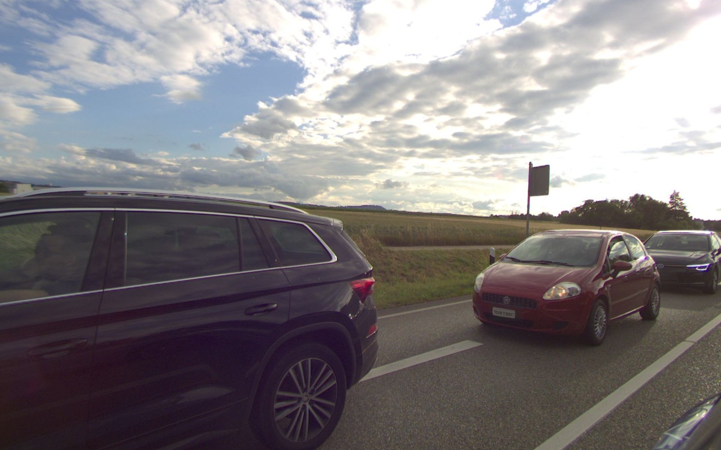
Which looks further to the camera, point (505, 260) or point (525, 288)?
point (505, 260)

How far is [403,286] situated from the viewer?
1047cm

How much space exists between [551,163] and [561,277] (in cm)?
1009

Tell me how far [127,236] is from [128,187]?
0.26m

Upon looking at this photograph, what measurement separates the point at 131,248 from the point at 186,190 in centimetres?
53

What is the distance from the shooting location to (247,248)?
2589mm

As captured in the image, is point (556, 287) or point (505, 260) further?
point (505, 260)

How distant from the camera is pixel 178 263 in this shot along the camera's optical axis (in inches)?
92.3

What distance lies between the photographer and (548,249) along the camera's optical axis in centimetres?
769

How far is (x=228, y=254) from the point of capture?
8.88 ft

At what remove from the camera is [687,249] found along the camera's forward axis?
10.7m

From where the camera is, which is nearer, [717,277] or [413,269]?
[717,277]

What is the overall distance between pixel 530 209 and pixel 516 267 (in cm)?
986

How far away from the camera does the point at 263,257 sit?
8.94ft

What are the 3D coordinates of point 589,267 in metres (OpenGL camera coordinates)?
(3.00, -0.54, -5.77)

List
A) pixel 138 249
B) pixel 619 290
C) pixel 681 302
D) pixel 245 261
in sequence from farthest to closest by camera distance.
pixel 681 302 > pixel 619 290 > pixel 245 261 > pixel 138 249

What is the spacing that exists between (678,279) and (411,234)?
39.4ft

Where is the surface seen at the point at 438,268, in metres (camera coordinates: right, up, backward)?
(2.67, -1.44, -14.78)

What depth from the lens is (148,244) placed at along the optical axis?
233cm

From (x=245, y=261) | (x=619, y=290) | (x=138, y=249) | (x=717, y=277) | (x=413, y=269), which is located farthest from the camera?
(x=413, y=269)

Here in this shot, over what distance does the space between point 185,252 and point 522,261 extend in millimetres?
5278

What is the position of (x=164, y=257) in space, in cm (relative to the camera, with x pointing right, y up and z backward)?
(-110, -17, -232)

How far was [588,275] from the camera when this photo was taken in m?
5.63
